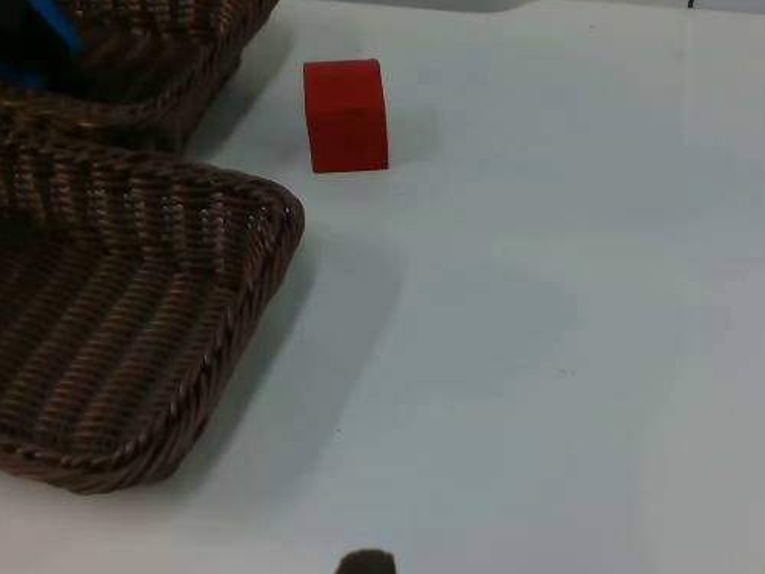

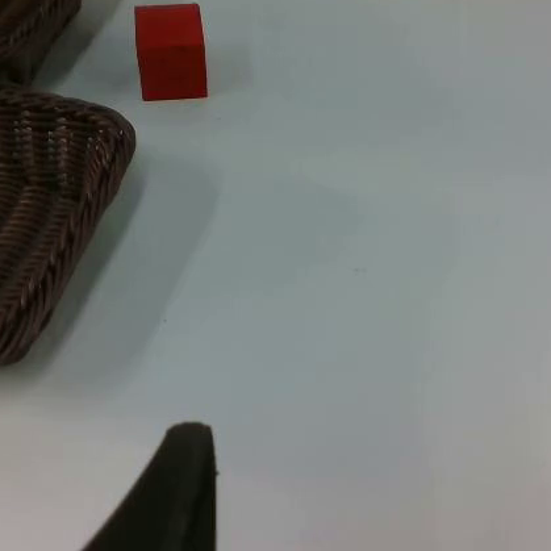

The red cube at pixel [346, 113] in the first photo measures 4.7 cm across.
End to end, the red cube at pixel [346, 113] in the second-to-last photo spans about 6.7 cm.
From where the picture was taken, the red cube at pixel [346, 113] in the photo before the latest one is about 56.2 cm away.
